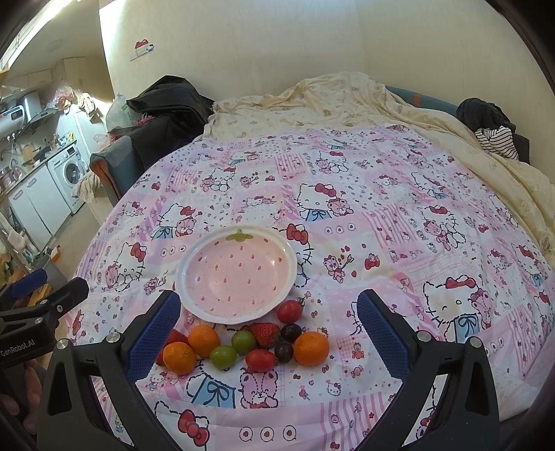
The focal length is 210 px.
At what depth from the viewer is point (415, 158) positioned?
0.550 m

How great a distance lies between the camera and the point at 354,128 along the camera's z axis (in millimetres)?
838

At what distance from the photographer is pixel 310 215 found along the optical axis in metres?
0.415

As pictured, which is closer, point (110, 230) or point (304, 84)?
point (110, 230)

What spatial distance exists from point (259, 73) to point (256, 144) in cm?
93.2

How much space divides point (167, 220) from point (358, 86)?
142.2 centimetres

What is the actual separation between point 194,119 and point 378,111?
1074mm

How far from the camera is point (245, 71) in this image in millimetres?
1244

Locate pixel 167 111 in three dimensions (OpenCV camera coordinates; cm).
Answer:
(-58.5, -68.2, 98.9)

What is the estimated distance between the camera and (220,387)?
19.2cm

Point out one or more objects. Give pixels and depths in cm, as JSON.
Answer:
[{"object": "strawberry plate", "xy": [237, 274], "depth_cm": 35.1}, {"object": "bed", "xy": [399, 222], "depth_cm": 34.9}]

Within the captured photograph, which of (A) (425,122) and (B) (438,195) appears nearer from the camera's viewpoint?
(B) (438,195)

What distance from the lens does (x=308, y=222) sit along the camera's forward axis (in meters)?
0.395

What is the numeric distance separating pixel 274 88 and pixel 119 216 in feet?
4.674

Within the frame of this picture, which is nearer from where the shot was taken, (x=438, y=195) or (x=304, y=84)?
(x=438, y=195)

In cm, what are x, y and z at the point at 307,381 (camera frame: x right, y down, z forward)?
(4.3, 17.0, 19.4)

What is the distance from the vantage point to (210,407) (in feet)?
0.562

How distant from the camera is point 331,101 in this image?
1.146 metres
